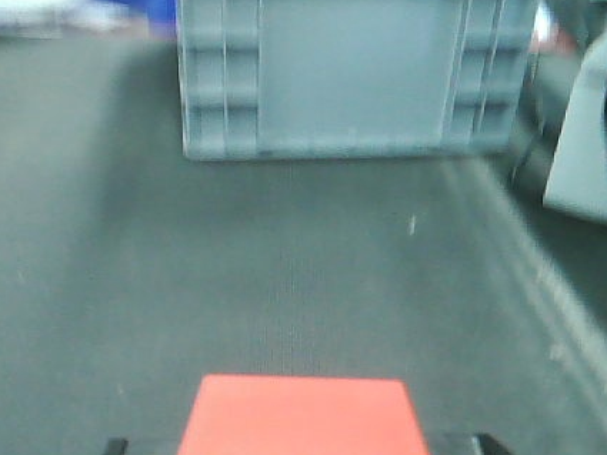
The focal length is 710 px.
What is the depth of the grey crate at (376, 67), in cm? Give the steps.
True size ≈ 37.7 cm
Opposite edges: (179, 67), (526, 67)
Size in the image = 526 - 179 = 347 px
Depth = focal length · true size / size in the image = 710 · 37.7 / 347 = 77.1 cm
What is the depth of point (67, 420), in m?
0.443
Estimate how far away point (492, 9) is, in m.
0.750
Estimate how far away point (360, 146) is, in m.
0.814
